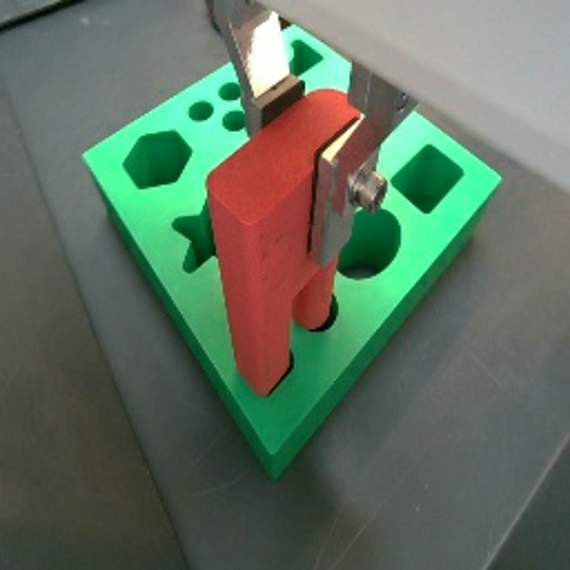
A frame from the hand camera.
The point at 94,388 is 2 centimeters above the table.
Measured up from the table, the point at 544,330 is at 0 centimeters.
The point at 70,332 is 2 centimeters above the table.
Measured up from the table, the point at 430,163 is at 4 centimeters.
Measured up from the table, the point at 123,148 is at 5 centimeters.
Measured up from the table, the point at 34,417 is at 5 centimeters.
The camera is 23 centimeters above the table.
